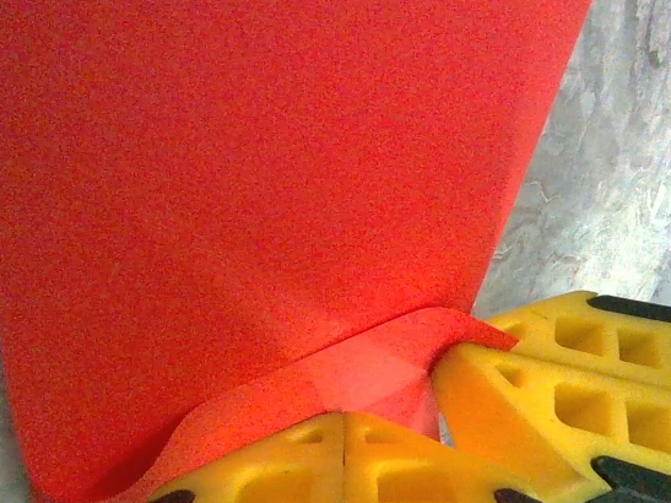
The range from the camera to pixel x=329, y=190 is 0.067 metres.
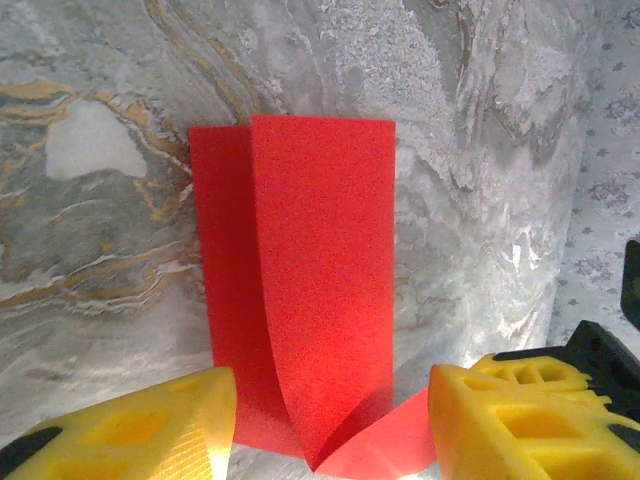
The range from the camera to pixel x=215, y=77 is 0.109 metres.
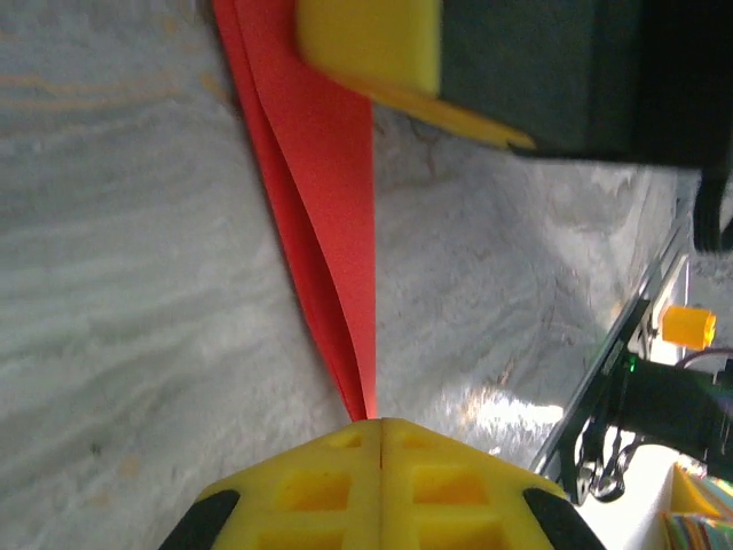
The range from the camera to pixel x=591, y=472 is 0.328 metres.
